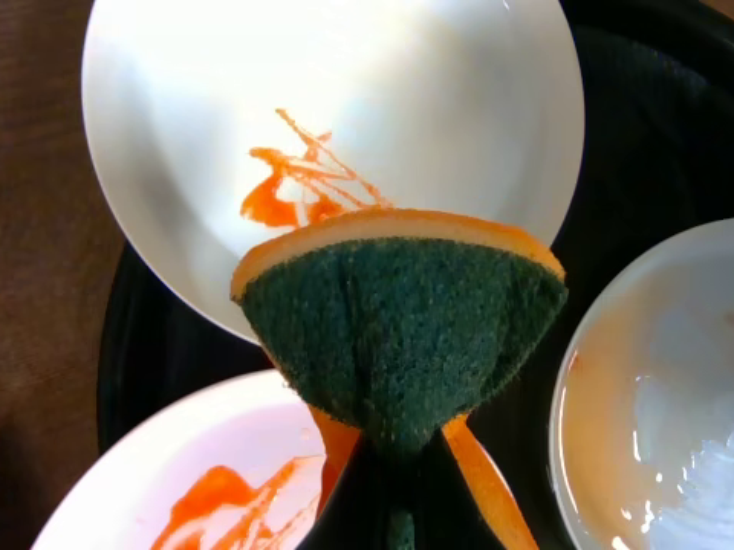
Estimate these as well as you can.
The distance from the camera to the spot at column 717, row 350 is 0.214 m.
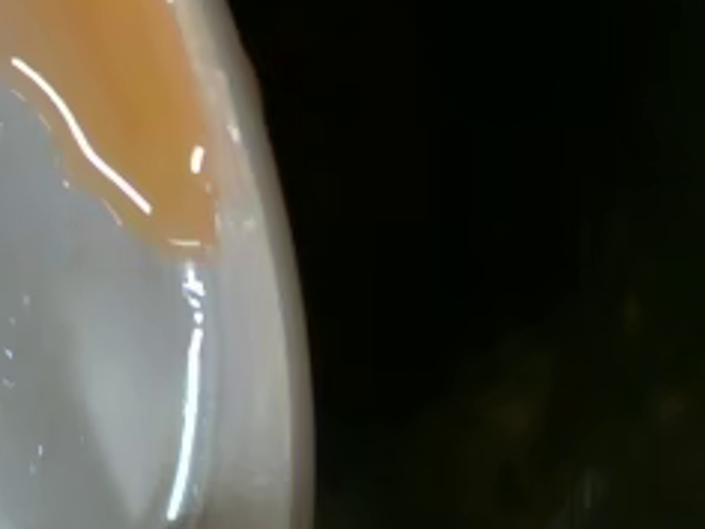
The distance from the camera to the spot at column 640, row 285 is 0.077 m.
